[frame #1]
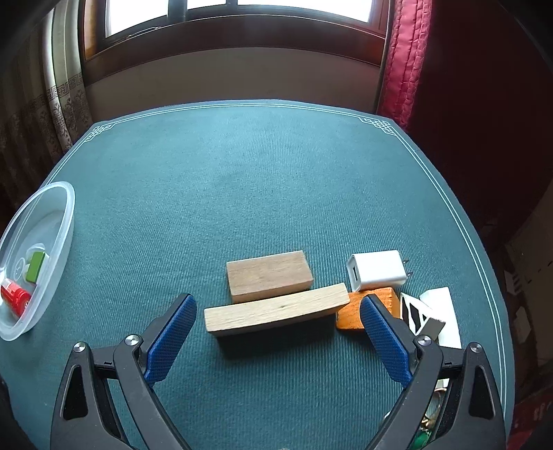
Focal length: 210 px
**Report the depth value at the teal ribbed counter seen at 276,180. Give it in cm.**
23.0

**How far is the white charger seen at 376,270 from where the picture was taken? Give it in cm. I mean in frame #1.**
14.7

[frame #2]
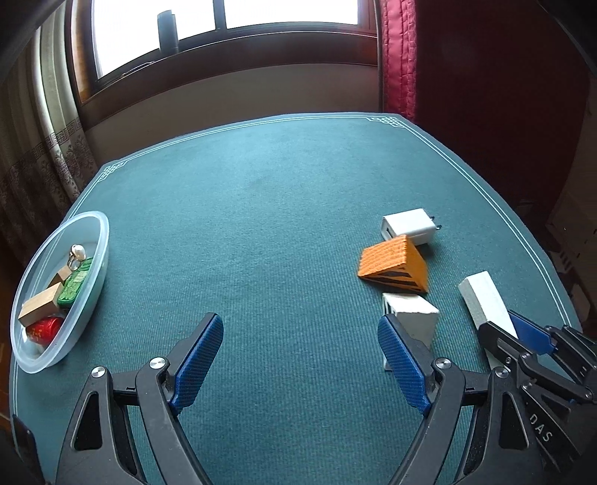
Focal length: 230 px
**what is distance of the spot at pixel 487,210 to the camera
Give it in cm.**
22.2

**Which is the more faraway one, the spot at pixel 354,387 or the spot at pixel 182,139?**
spot at pixel 182,139

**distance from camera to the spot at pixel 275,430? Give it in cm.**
10.5

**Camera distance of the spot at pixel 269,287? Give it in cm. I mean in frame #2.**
17.2

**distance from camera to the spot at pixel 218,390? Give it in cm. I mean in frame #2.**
12.1

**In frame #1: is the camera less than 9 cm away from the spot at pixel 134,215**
nope

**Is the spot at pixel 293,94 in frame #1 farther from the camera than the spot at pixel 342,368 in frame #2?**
yep

